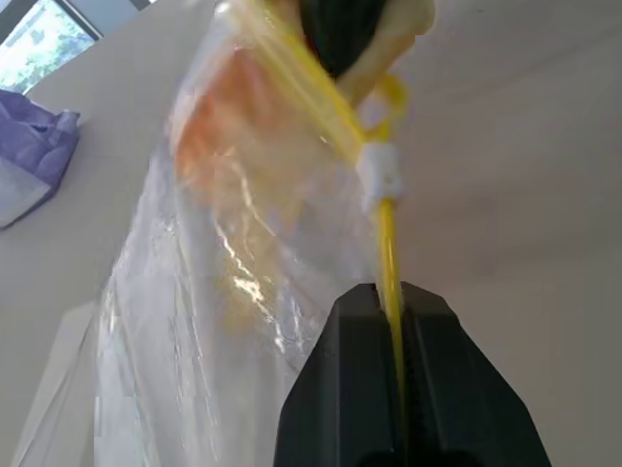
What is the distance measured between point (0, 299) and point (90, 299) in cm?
13.5

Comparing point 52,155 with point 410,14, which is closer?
point 410,14

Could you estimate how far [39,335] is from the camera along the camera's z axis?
318 millimetres

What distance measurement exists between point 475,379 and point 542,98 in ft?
0.539

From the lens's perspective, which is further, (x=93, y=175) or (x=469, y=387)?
(x=93, y=175)

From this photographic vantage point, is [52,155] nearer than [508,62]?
No

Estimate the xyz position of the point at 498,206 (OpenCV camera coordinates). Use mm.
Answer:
(68, -10, 176)

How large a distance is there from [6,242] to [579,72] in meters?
0.466

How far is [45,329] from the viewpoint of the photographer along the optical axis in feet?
1.044

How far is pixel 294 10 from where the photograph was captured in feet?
0.413

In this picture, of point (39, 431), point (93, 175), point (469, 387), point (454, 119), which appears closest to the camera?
point (469, 387)

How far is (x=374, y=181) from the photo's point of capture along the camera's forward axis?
0.083m

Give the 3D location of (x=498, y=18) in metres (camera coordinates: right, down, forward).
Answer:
(0.091, -0.105, 0.239)

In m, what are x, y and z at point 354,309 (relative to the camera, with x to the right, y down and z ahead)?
(0.007, 0.012, 0.077)

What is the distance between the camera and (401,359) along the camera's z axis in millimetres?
74

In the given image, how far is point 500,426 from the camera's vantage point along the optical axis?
60mm

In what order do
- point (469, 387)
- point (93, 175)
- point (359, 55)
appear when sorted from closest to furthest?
point (469, 387)
point (359, 55)
point (93, 175)

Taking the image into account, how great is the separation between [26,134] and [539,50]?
414 millimetres

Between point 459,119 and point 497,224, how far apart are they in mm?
62

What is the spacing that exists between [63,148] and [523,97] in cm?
41.7

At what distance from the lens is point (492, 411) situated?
0.061 m

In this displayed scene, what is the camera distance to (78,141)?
502mm

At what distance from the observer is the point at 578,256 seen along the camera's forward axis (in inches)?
5.83
